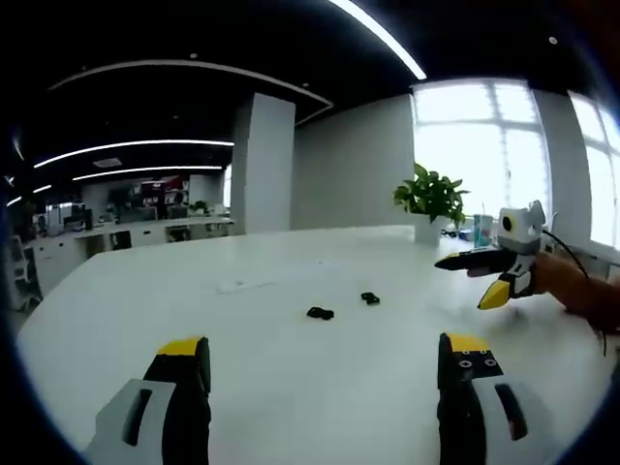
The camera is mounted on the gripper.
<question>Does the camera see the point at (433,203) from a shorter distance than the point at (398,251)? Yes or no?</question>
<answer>no</answer>
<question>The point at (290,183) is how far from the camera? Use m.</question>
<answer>approx. 2.701 m</answer>
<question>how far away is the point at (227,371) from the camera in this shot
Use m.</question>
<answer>approx. 0.131 m</answer>
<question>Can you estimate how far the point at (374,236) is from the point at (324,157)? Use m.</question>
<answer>approx. 2.662 m</answer>
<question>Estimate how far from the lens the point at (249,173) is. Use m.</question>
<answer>approx. 2.277 m</answer>
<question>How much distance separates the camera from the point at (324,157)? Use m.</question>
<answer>approx. 3.170 m</answer>
